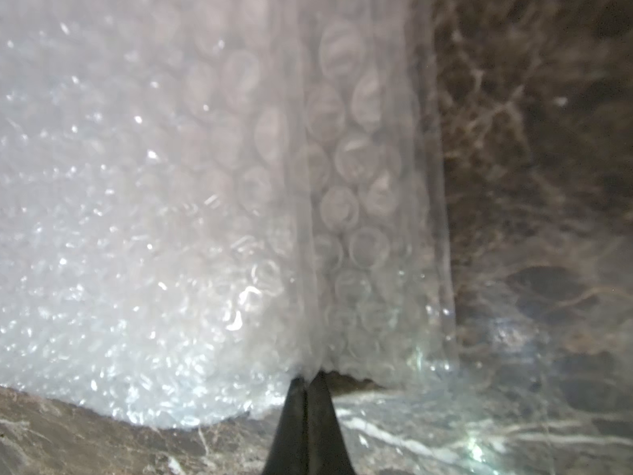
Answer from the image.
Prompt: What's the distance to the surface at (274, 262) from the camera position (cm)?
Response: 8 cm

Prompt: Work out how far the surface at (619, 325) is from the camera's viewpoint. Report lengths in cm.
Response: 7 cm

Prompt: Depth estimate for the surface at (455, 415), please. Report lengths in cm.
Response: 9 cm

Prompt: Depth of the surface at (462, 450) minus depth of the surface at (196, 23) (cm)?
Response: 3 cm

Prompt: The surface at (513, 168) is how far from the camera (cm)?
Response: 6 cm

